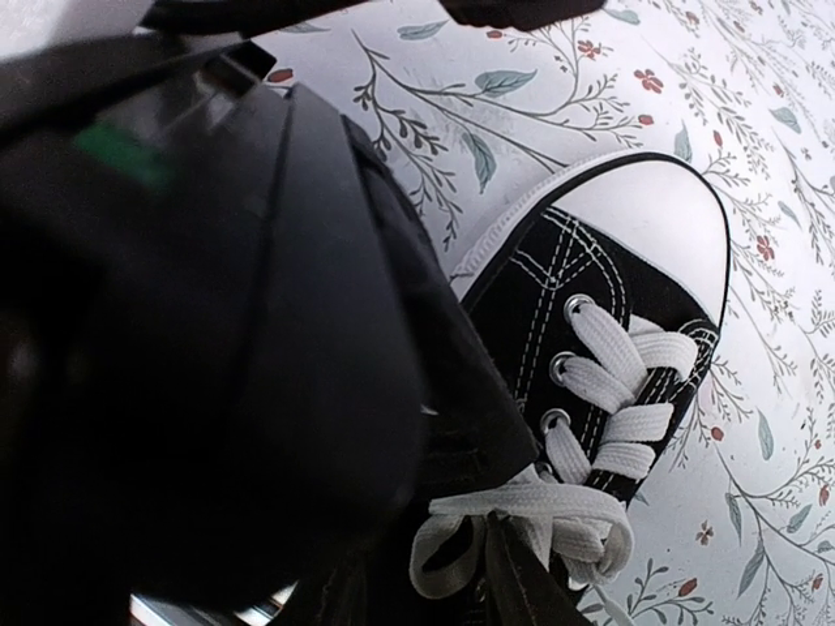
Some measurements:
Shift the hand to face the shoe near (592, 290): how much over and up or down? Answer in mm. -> right: 48 millimetres, up: 41 millimetres
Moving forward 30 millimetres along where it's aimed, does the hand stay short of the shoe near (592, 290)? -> yes
